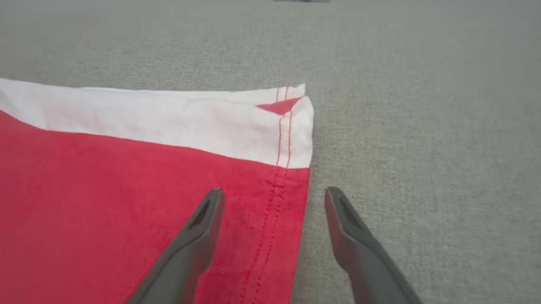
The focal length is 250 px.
[request] Farther one, pixel 17,129 or pixel 48,223?
[reply] pixel 17,129
[request] Find the distance between pixel 107,214 and the camera. [inches]
[reply] 4.6 inches
[request] Does pixel 357,82 appear closer to the camera than pixel 222,281 in this picture?
[reply] no
[request] How far is pixel 61,84 from me, looking through this camera (inches)?
[reply] 8.1 inches
[request] Estimate how far from the lens pixel 42,74 is. [inches]
[reply] 8.6 inches
